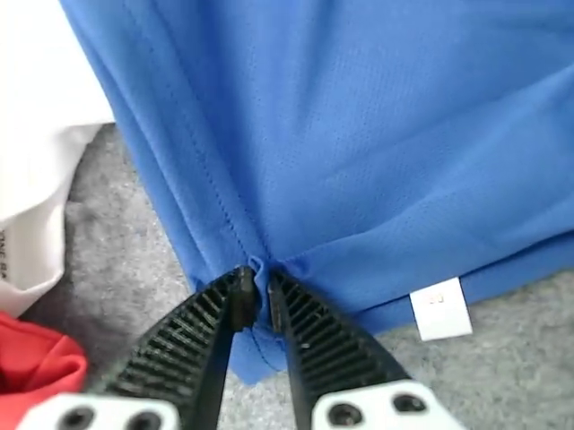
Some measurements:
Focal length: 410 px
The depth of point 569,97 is 116 millimeters.
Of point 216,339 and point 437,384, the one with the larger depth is point 437,384.
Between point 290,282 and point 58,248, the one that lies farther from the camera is point 58,248.
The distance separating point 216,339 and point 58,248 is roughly 88 millimeters.
